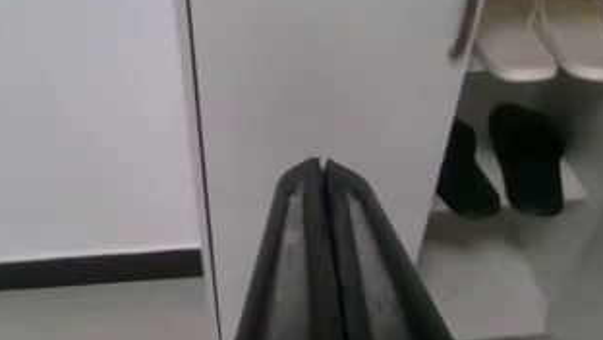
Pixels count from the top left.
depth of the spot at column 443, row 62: 60 centimetres.
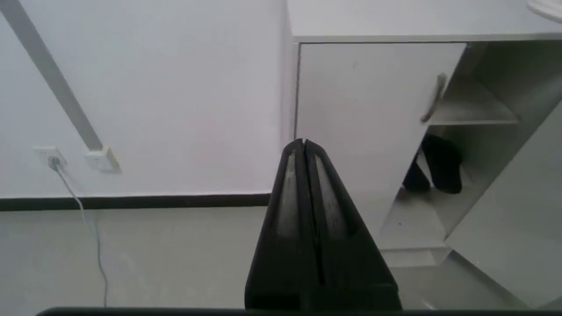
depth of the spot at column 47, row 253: 103 centimetres.
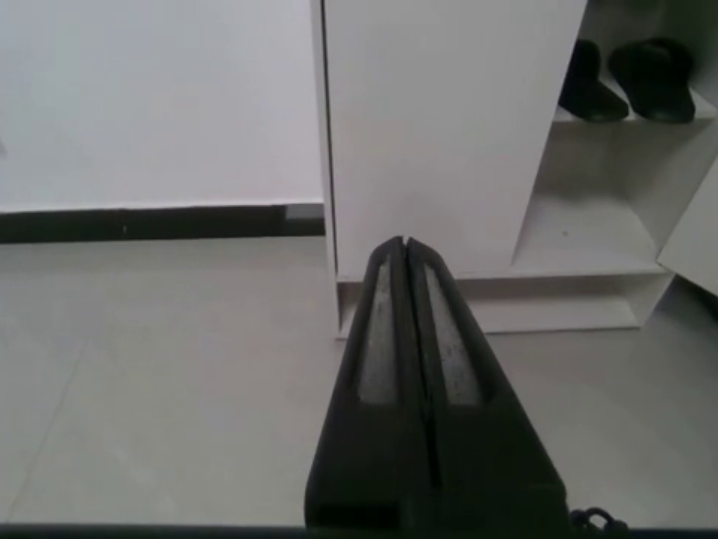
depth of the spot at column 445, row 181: 60 centimetres.
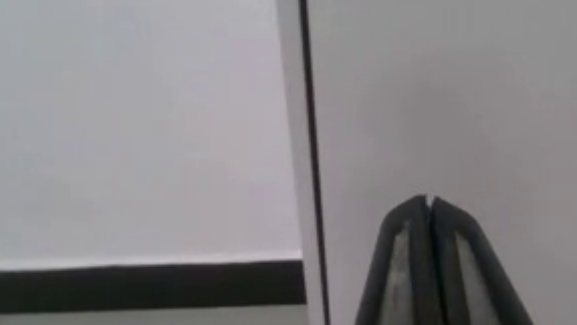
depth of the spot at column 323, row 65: 29 centimetres.
